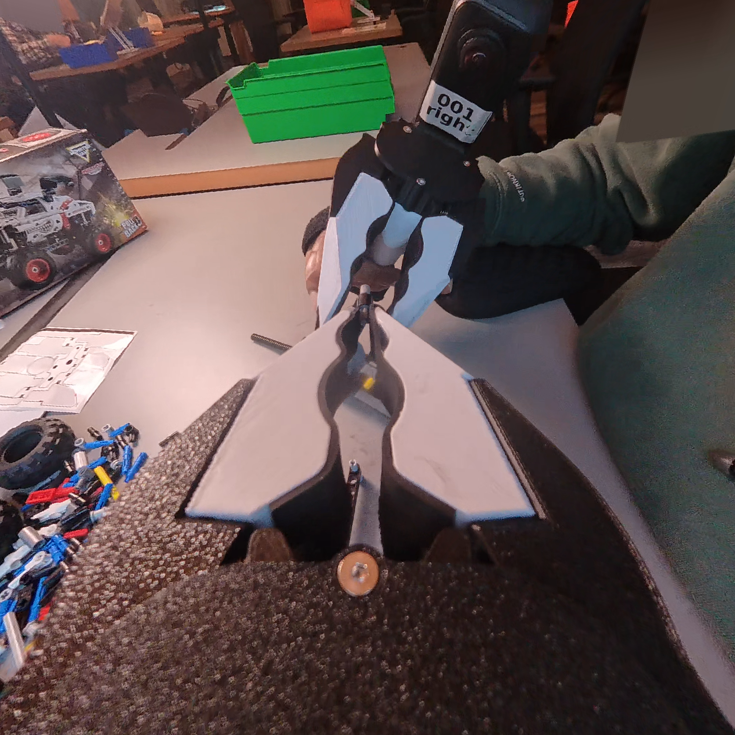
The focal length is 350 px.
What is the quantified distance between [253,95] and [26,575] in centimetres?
72.2

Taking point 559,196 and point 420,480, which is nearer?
point 420,480

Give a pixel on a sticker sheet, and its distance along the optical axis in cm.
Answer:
(52, 366), 36.3 cm

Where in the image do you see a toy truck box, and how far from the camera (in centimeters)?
[38, 220], 43.2 centimeters

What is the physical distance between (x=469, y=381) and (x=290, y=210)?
0.54m

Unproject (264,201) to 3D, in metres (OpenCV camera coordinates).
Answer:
(-0.172, -0.278, 0.577)

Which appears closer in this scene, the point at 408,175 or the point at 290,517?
the point at 290,517

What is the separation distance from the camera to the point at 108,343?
0.38 metres

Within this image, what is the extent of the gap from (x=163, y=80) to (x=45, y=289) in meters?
3.88

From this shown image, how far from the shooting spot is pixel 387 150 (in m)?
0.21

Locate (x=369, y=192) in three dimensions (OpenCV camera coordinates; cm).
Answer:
(0.1, -10.1, 19.7)

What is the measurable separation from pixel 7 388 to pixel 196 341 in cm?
17.8

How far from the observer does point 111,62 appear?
2232 millimetres

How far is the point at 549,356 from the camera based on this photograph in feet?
1.01

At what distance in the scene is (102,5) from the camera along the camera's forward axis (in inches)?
119.88

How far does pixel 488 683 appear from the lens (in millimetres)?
44

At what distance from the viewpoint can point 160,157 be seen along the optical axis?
0.68 metres

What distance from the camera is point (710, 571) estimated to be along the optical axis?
0.606ft

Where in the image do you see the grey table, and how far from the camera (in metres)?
[202, 275], 0.452 metres

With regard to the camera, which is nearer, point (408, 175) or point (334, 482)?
point (334, 482)

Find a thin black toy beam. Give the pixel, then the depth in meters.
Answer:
[365,303], 0.143 meters
